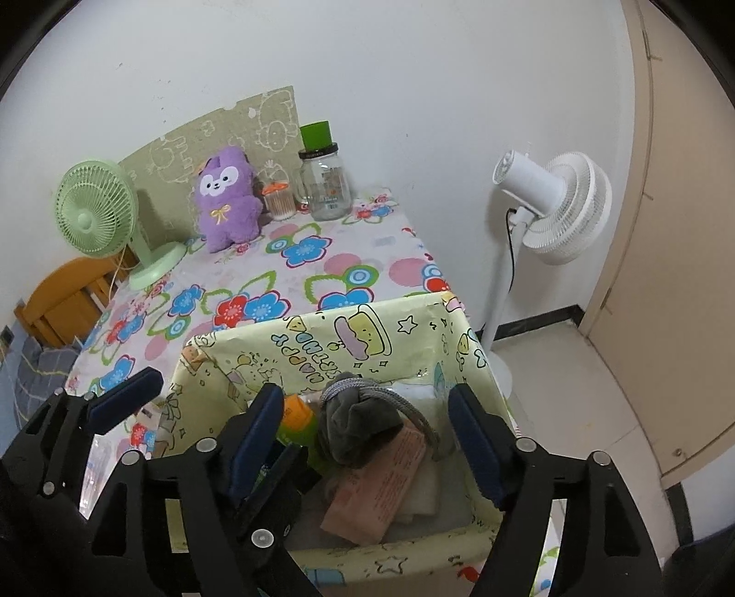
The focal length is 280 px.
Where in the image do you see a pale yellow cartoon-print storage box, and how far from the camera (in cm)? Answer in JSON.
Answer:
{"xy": [321, 335], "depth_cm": 18.4}

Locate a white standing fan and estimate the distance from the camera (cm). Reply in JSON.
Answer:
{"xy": [551, 206], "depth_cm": 48.0}

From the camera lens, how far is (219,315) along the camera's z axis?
35.6 cm

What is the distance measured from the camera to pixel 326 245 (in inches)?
17.28

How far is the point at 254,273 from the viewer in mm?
418

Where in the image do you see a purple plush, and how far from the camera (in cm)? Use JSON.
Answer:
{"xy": [228, 197], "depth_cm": 46.5}

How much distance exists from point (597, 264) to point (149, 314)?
140.7cm

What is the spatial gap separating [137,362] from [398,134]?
2.171ft

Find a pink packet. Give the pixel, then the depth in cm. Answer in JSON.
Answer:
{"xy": [381, 487], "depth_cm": 15.0}

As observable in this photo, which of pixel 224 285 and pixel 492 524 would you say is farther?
pixel 224 285

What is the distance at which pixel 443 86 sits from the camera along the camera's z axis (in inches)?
17.93

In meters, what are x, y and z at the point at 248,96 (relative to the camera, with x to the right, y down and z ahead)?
(-0.243, -0.456, 0.422)

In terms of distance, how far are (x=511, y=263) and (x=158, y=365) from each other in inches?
29.54

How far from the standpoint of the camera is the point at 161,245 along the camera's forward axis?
56.3cm

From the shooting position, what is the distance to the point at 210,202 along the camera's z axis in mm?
464

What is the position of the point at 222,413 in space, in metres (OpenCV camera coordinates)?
(-0.111, 0.077, 0.191)

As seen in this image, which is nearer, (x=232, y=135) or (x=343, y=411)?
(x=343, y=411)

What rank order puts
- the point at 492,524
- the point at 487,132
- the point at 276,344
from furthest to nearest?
the point at 487,132 > the point at 276,344 > the point at 492,524

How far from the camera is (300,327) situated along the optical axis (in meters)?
0.180

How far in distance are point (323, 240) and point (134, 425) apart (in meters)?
0.396

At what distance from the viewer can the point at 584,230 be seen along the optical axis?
40.8 cm

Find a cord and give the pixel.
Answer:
(388, 396)
